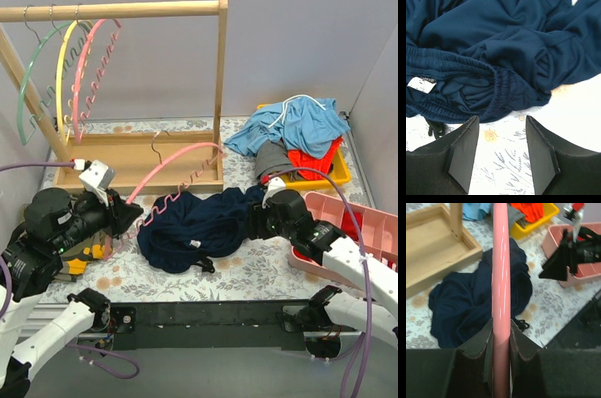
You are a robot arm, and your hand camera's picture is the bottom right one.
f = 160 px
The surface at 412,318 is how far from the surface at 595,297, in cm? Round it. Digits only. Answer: 64
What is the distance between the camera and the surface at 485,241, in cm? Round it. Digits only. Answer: 60
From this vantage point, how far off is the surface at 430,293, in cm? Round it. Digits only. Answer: 44
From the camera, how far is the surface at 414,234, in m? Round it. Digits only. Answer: 0.53
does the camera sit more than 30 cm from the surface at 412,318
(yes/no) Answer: Yes.
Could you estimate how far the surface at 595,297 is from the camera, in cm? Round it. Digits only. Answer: 62
